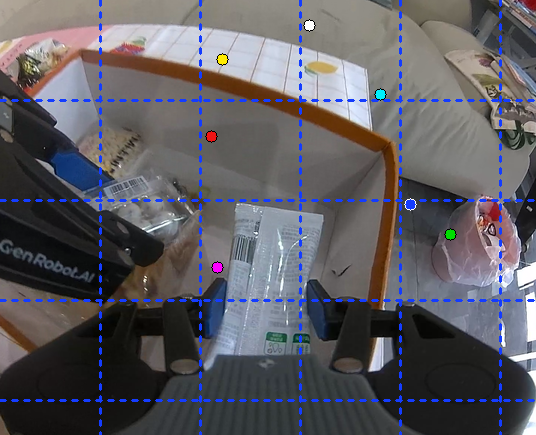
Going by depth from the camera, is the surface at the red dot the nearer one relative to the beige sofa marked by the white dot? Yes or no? Yes
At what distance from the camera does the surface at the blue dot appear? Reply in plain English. The surface at the blue dot is at a depth of 81.5 centimetres.
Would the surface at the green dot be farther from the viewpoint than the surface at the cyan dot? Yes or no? Yes
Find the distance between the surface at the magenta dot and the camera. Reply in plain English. From the viewpoint of this photo, the surface at the magenta dot is 23.1 centimetres away.
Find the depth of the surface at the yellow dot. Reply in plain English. The distance from the camera to the surface at the yellow dot comes out to 36.7 centimetres.
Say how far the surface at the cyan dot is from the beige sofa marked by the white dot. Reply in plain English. The distance from the surface at the cyan dot to the beige sofa marked by the white dot is 20.7 centimetres.
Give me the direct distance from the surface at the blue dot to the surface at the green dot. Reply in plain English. The distance separating the surface at the blue dot and the surface at the green dot is roughly 20.5 centimetres.
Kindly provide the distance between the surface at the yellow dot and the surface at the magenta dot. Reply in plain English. From the surface at the yellow dot to the surface at the magenta dot it is 31.2 centimetres.
